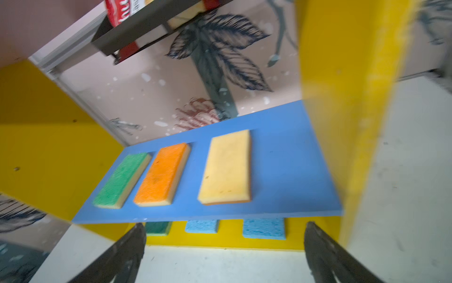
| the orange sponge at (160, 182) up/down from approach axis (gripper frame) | down: 0.095 metres |
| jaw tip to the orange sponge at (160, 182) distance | 0.208 metres |
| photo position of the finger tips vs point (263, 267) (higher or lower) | higher |
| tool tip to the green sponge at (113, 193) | 0.302 metres |
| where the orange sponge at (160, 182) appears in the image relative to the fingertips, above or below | above |
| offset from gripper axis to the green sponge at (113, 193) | left: 0.211 metres / down: 0.136 metres |
